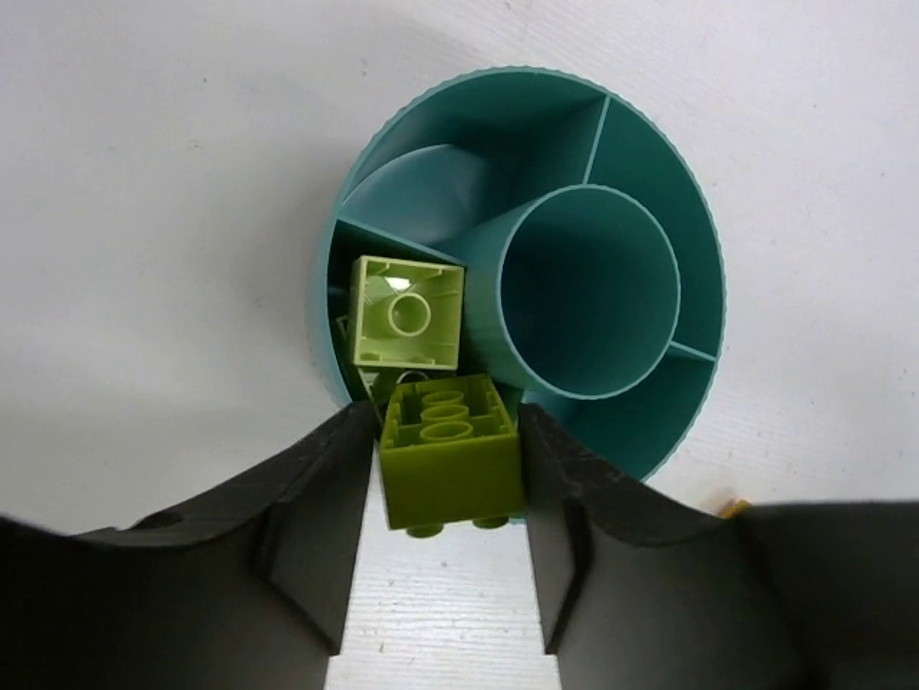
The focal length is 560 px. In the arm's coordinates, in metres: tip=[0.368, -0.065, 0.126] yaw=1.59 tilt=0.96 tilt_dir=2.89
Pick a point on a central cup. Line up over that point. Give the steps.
Central cup: pixel (589, 288)
Spot straight below the gripper: (441, 414)
Error right in the picture ~ 0.069 m
Error up in the picture ~ 0.041 m
Picture right, in the arm's axes = (cos(yaw), sin(yaw)) = (cos(1.59), sin(1.59)) = (-0.019, 1.000)
Picture up, in the arm's axes = (-sin(yaw), cos(yaw)) = (-1.000, -0.019)
Move = error right * picture right + error up * picture up = 0.069 * (-0.019, 1.000) + 0.041 * (-1.000, -0.019) = (-0.042, 0.068) m
New position = tip + move = (0.368, -0.065) + (-0.042, 0.068) = (0.326, 0.003) m
Distance to move = sqrt((-0.042)**2 + 0.068**2) = 0.080 m
Lined up before moving (within 0.02 m)? 0.080 >= 0.02, so no
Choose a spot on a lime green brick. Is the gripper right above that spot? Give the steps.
Lime green brick: pixel (448, 449)
Spot straight below the gripper: (441, 414)
Error right in the picture ~ -0.008 m
Error up in the picture ~ -0.005 m
Picture right, in the arm's axes = (cos(yaw), sin(yaw)) = (cos(1.59), sin(1.59)) = (-0.019, 1.000)
Picture up, in the arm's axes = (-sin(yaw), cos(yaw)) = (-1.000, -0.019)
Move = error right * picture right + error up * picture up = -0.008 * (-0.019, 1.000) + (-0.005) * (-1.000, -0.019) = (0.005, -0.008) m
New position = tip + move = (0.368, -0.065) + (0.005, -0.008) = (0.373, -0.073) m
Distance to move = sqrt(0.005**2 + (-0.008)**2) = 0.009 m
Lined up (within 0.02 m)? 0.009 < 0.02, so yes
